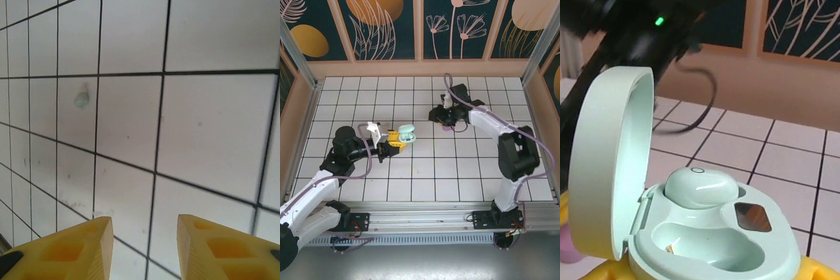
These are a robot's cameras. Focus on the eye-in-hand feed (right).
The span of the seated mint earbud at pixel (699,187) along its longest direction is 2.1 centimeters.
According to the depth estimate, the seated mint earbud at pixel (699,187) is 10.0 centimeters from the camera.
